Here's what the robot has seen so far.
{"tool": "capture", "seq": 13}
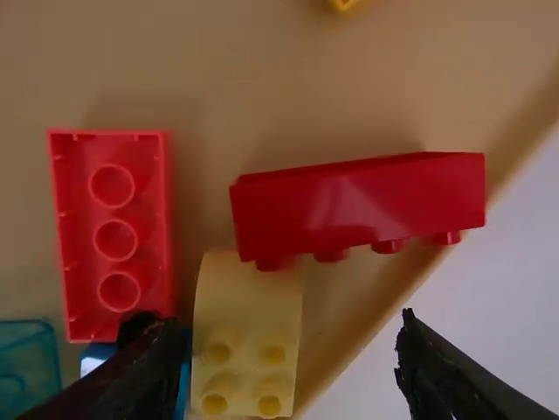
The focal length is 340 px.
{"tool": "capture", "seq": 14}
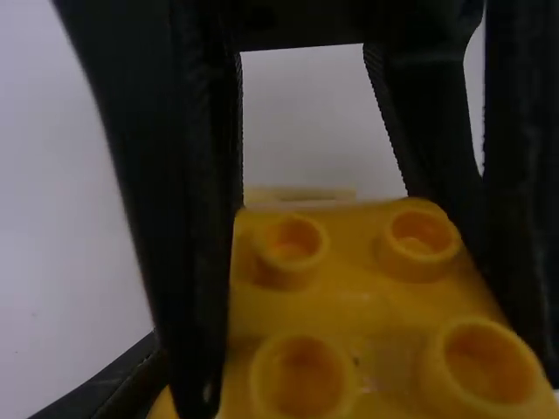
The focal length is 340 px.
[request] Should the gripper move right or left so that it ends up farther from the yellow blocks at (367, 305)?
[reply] Left
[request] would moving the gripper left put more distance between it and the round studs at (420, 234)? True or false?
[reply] True
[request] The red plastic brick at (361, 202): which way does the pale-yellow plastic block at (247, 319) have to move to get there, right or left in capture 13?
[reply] Right
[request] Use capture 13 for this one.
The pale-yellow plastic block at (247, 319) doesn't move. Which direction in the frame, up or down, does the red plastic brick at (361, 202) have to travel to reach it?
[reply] Down
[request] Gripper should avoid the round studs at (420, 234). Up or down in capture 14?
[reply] Down
